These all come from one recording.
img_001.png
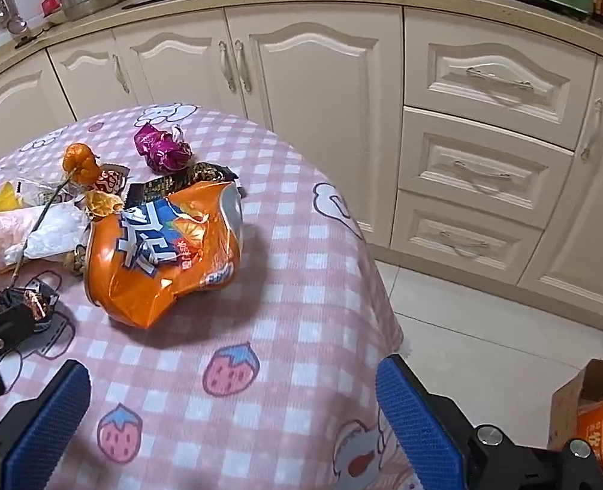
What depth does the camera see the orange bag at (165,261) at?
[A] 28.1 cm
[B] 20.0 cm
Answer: [B]
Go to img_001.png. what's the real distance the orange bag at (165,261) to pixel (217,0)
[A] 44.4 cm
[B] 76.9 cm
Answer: [B]
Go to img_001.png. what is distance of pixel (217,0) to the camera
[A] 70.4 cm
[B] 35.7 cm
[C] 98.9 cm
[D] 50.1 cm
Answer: [A]
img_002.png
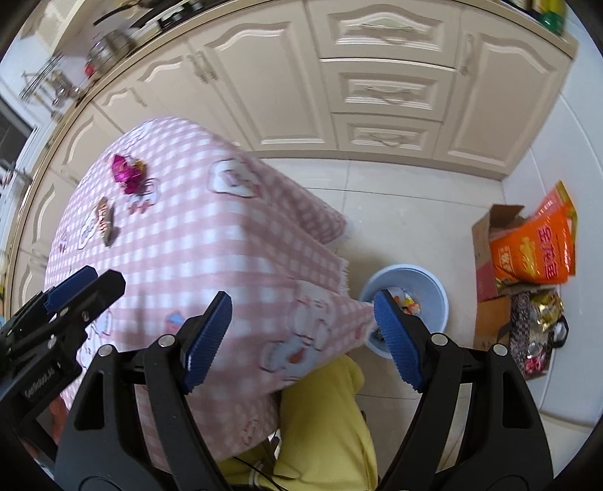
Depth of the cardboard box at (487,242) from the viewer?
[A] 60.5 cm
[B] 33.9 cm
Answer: [A]
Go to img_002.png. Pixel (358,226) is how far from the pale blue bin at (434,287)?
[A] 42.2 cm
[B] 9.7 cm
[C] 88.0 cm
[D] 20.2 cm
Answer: [A]
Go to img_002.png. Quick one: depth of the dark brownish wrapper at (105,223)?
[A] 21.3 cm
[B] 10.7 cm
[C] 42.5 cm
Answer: [A]
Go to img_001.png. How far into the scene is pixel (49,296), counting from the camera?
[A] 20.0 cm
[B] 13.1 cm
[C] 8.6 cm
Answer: [A]
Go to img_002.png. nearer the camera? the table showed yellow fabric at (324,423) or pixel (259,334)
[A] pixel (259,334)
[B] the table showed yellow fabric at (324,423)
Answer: [A]
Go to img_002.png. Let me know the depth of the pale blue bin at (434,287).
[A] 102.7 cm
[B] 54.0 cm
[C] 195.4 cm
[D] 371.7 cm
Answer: [B]
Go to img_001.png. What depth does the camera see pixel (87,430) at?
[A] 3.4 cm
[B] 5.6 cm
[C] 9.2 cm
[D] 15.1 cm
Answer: [D]
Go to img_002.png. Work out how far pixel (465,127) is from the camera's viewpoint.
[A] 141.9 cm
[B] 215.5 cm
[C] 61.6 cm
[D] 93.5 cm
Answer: [C]
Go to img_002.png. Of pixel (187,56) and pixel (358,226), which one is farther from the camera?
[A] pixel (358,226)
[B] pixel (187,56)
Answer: [A]
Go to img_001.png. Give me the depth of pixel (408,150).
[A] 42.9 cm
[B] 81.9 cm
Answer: [B]
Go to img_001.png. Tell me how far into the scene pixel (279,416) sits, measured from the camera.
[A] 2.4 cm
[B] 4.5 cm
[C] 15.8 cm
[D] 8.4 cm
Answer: [C]
